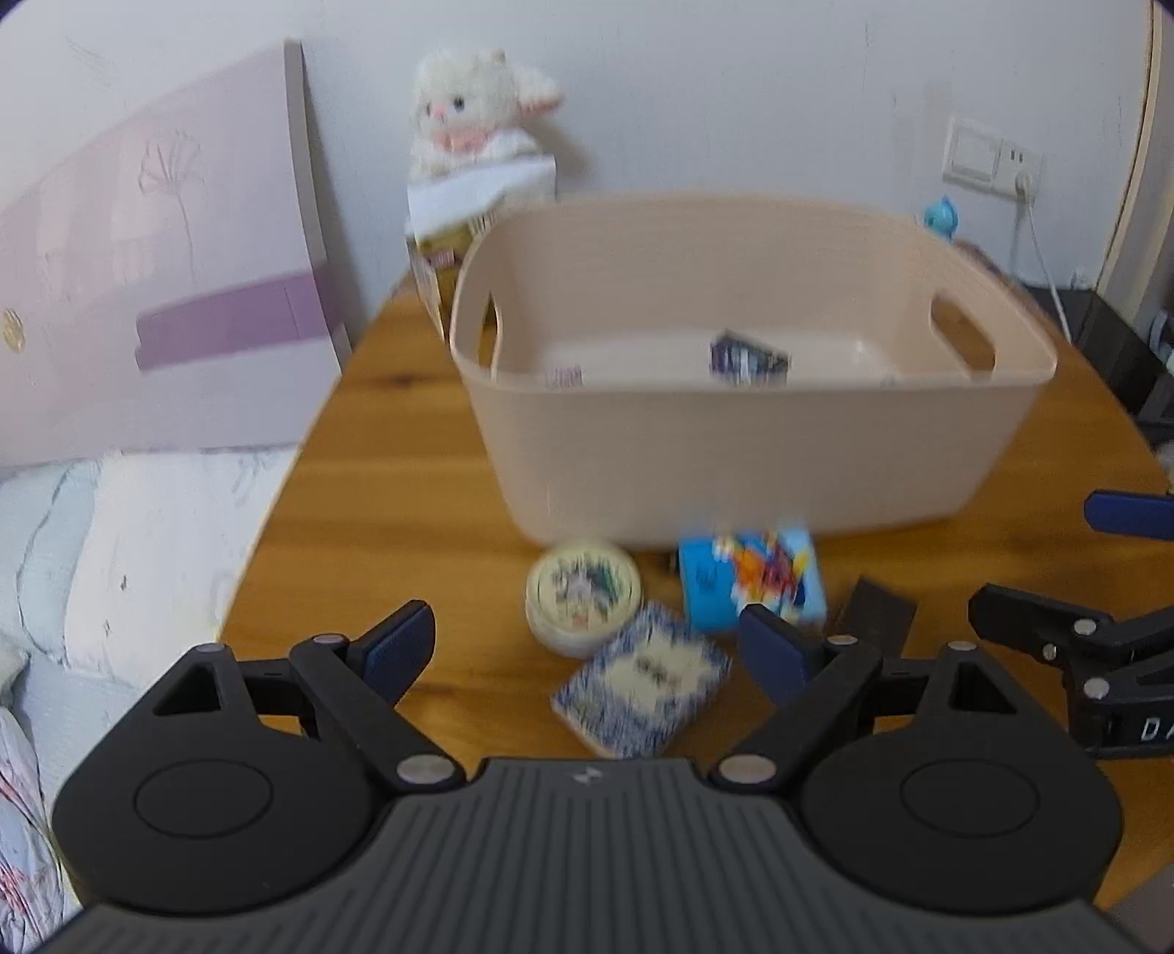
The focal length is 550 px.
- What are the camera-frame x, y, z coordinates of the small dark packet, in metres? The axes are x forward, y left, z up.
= (0.349, -0.107, 0.082)
